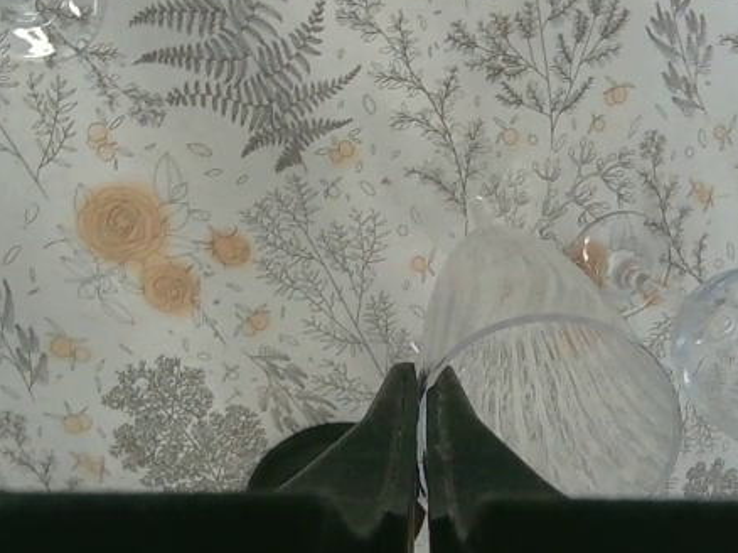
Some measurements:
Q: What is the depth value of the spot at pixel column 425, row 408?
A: 11 centimeters
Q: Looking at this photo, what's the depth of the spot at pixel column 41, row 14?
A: 33 centimeters
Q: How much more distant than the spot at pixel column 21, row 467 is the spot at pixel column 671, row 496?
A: 6 centimeters
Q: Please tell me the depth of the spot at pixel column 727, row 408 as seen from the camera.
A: 28 centimeters
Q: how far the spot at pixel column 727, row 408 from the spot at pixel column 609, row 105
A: 19 centimeters
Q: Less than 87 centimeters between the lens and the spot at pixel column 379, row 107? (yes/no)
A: yes
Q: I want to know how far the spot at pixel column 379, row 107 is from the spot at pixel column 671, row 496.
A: 34 centimeters
